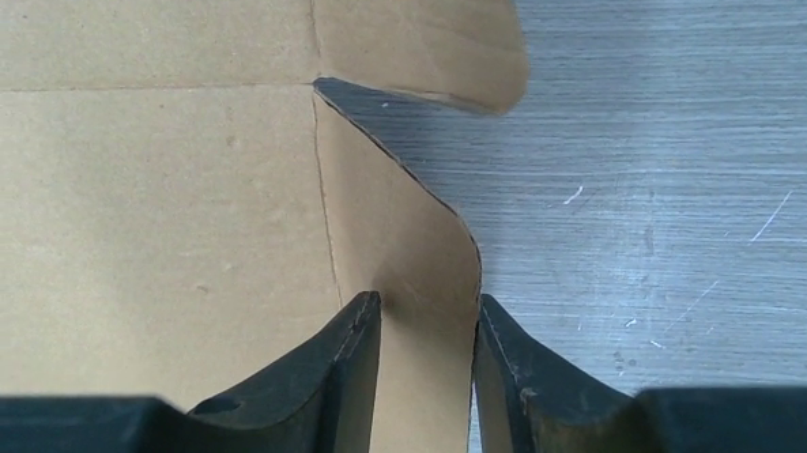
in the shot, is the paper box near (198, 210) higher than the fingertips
yes
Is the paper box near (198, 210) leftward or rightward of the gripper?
left
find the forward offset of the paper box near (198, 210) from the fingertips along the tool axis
9.5 centimetres
